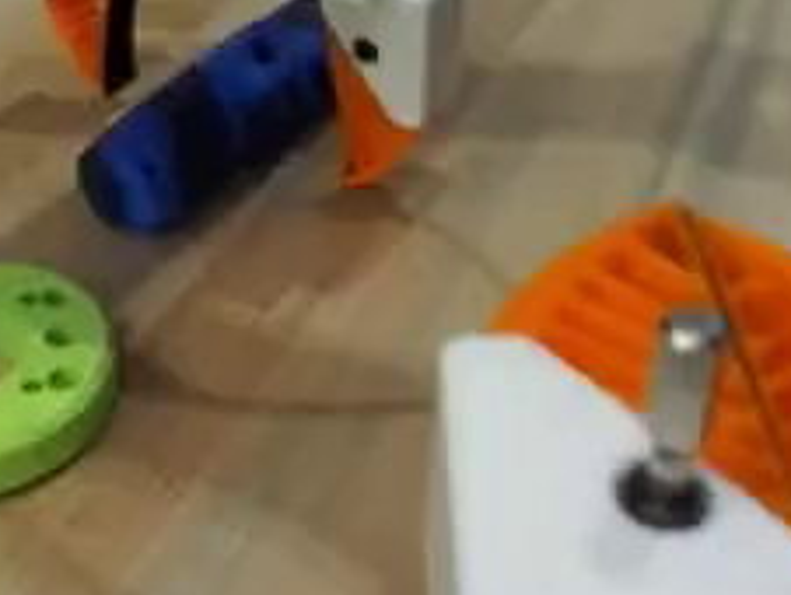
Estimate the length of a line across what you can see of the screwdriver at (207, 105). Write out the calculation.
True size ≈ 4.6 cm
Endpoints: (183, 70), (254, 170)
Size in pixels = √((254 - 183)² + (170 - 70)²) = 123 px
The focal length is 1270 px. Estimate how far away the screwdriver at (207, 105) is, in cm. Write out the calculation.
Depth = focal length × true size / size in pixels = 1270 × 4.6 / 123 = 47.5 cm
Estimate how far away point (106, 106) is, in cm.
53.5
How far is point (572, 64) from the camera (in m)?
0.58
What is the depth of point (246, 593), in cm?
33.6
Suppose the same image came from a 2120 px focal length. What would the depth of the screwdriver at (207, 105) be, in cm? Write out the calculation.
Depth = focal length × true size / size in pixels = 2120 × 4.6 / 123 = 79.3 cm
